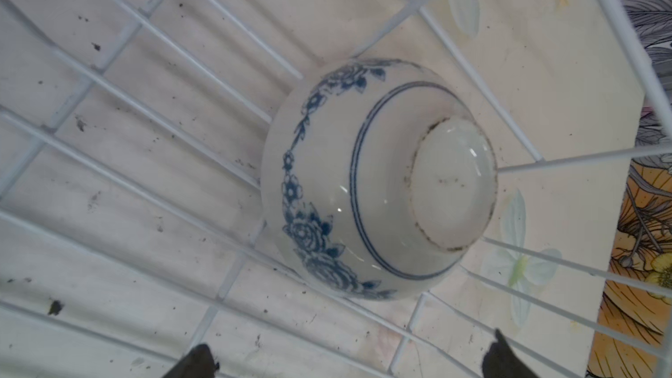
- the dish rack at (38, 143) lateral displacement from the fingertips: left 4.8 inches
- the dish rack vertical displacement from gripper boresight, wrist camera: up 2.0 inches
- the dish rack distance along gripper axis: 2.1 inches
